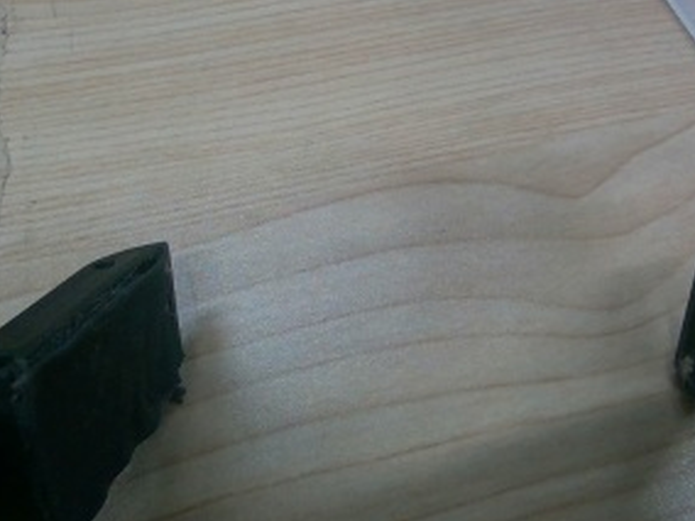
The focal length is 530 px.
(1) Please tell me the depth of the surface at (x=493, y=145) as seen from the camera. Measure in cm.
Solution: 14 centimeters
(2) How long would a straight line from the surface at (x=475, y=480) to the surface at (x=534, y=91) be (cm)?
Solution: 10 centimeters
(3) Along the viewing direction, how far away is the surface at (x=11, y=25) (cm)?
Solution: 16 centimeters
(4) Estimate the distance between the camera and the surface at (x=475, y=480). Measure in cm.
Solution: 11 centimeters
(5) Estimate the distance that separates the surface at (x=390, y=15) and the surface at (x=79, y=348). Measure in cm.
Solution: 13 centimeters
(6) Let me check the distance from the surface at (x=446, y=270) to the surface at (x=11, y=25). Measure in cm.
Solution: 14 centimeters
